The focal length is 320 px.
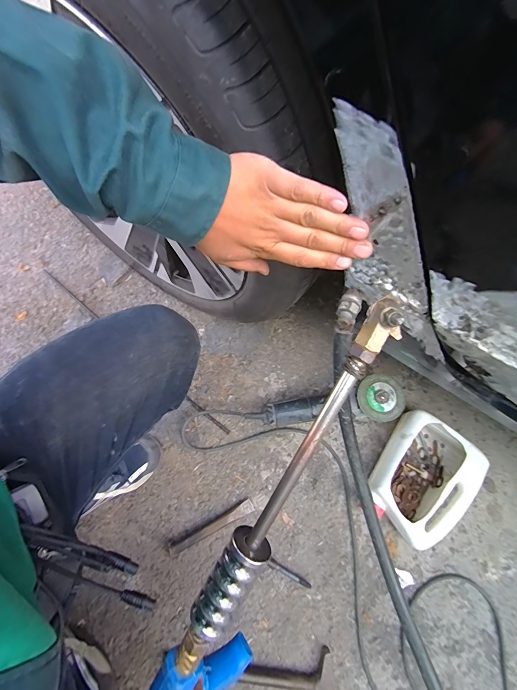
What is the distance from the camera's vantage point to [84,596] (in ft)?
1.98

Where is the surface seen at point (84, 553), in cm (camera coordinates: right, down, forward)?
(-16.5, 19.8, 30.4)

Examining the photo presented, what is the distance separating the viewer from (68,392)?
40.5 cm

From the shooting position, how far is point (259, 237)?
0.975 feet

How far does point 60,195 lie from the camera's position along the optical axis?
0.769 ft

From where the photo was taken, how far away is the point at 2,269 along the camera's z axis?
86.4 centimetres

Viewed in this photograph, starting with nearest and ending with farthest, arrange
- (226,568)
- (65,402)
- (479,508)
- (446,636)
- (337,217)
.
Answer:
(337,217), (226,568), (65,402), (446,636), (479,508)

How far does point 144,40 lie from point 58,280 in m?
0.73

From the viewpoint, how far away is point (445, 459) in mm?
687

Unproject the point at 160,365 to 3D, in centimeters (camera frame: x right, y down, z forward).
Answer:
(-13.5, 2.8, 44.2)

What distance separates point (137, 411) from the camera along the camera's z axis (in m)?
0.44

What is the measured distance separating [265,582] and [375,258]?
619 millimetres

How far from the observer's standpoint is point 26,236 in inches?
35.33

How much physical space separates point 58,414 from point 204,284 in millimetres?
345

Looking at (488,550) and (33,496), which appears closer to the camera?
(33,496)

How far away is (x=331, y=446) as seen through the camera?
695 mm

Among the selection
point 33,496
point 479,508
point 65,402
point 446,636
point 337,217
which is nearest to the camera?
point 337,217

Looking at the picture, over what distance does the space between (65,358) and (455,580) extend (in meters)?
0.80

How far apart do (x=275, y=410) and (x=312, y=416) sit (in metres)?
0.08

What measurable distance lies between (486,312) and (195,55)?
32.8 cm

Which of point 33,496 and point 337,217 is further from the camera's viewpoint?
point 33,496

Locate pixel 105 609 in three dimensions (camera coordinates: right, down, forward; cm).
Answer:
(-28.6, 49.5, 60.1)

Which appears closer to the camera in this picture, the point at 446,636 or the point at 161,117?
the point at 161,117
